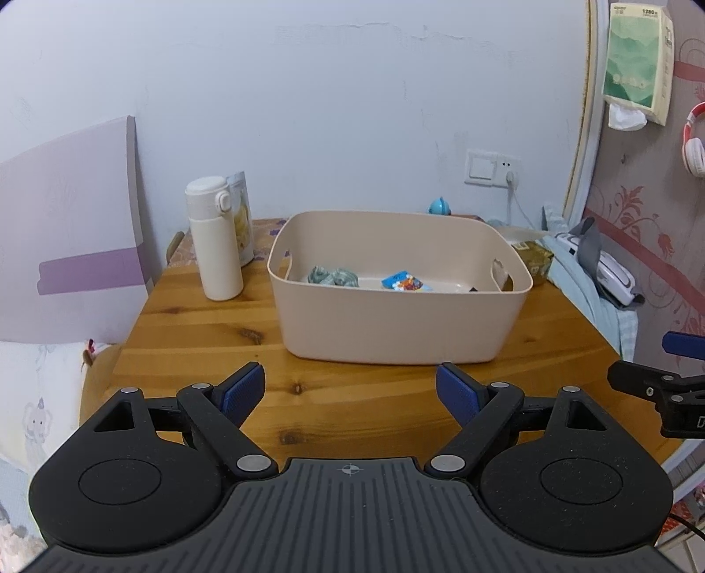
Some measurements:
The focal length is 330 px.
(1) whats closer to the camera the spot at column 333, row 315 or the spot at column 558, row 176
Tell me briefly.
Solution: The spot at column 333, row 315.
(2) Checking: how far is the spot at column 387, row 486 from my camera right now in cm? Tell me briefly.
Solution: About 5.4 centimetres.
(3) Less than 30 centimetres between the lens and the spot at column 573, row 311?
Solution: no
